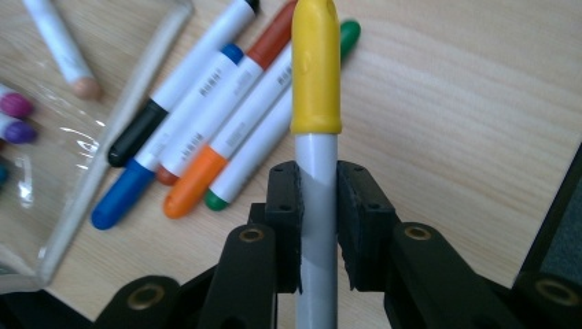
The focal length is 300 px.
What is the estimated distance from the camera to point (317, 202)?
95 millimetres

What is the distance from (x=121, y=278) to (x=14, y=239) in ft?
0.257

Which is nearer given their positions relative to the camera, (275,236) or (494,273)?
(275,236)

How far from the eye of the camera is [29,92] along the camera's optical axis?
0.202 meters

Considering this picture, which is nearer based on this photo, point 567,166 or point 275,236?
point 275,236

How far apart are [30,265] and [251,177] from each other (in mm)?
153

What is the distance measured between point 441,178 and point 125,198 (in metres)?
0.183

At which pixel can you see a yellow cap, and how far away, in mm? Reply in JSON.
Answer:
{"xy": [316, 67], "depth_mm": 98}

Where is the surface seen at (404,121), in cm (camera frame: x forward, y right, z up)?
(17.4, 6.7, 2.5)

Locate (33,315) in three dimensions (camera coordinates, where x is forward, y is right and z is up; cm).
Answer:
(18.6, -16.1, -9.5)

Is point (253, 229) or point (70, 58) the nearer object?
point (253, 229)

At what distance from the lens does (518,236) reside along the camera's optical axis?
0.161 m

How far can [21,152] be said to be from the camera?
19.8 centimetres

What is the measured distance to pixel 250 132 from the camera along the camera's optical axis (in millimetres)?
172

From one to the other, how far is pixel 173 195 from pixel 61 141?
0.095m

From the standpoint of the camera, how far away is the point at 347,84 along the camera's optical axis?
18.0cm

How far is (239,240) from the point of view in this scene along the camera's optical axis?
0.069 metres

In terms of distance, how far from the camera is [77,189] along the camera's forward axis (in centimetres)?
18.9
